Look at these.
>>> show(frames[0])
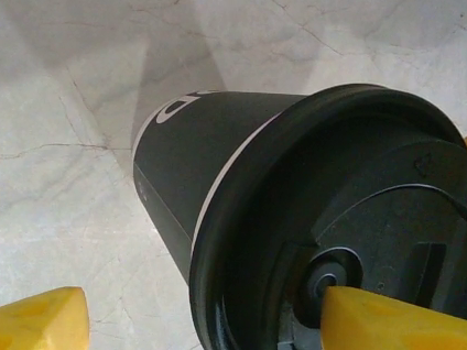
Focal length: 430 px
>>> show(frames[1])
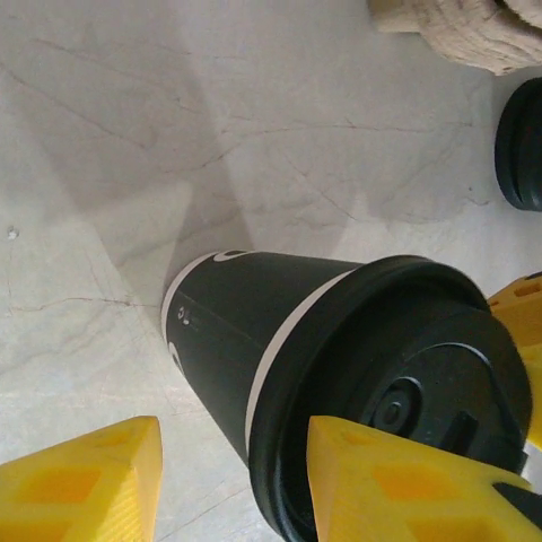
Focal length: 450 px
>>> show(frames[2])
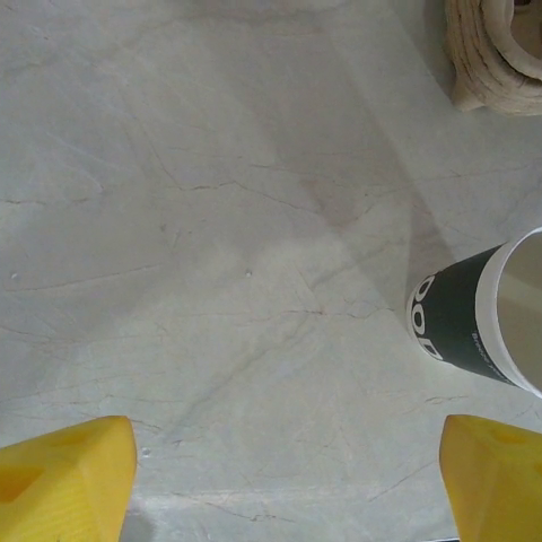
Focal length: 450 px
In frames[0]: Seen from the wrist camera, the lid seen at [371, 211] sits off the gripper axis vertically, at 1.9 cm up.
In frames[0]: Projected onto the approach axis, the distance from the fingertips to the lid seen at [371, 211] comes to 0.9 cm.
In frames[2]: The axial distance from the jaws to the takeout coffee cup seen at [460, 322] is 12.8 cm.
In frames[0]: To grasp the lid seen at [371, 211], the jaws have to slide right.
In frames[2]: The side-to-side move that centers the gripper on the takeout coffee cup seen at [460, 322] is 9.2 cm to the right.
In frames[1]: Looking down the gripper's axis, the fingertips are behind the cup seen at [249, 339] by 3.7 cm.
